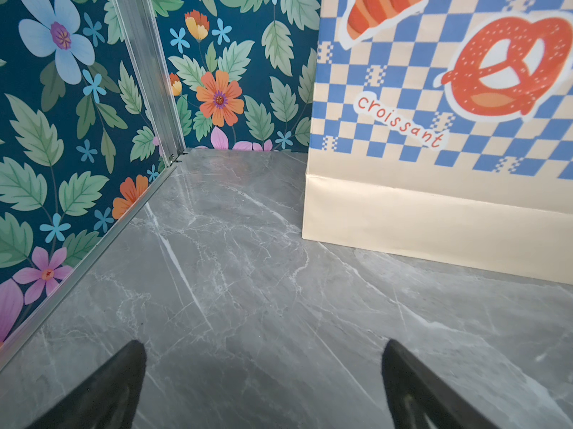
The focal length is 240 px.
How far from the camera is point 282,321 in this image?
0.658 ft

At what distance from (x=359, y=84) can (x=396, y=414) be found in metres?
0.18

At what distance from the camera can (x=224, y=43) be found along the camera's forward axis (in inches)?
14.91

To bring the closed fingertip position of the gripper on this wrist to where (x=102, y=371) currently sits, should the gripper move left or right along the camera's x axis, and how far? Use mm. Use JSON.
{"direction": "left", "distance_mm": 51}

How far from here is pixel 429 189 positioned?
0.692ft

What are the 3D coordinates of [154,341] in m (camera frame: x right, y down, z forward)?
(-0.107, 0.097, 0.184)

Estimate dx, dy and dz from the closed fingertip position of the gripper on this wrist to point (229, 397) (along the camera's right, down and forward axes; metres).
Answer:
(-0.030, 0.065, 0.066)

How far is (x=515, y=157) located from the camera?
183 mm

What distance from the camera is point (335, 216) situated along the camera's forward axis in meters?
0.25

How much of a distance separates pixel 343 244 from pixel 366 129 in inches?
4.59

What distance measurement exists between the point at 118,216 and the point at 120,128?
12.4 centimetres

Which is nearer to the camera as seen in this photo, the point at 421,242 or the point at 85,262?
the point at 421,242

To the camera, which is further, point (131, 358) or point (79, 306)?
point (79, 306)

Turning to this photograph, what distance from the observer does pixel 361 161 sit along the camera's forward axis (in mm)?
208

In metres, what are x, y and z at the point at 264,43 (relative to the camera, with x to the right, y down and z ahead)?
(-0.036, -0.249, 0.373)

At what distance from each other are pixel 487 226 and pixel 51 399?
14.16 inches

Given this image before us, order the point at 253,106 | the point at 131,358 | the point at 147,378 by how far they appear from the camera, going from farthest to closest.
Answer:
the point at 253,106 → the point at 147,378 → the point at 131,358

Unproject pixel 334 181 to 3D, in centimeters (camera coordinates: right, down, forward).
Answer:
(4.3, -2.9, 22.5)

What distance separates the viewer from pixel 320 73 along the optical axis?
177mm

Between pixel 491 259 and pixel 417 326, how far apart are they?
101 millimetres

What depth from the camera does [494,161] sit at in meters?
0.19

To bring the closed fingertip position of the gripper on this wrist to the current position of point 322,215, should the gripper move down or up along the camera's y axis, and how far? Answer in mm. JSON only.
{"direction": "up", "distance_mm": 51}

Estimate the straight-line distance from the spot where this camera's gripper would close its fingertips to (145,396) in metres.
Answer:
0.13

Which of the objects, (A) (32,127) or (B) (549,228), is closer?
(B) (549,228)

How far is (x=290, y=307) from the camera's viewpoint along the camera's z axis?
210 millimetres

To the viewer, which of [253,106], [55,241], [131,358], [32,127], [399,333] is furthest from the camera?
[253,106]

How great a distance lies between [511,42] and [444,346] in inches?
7.48
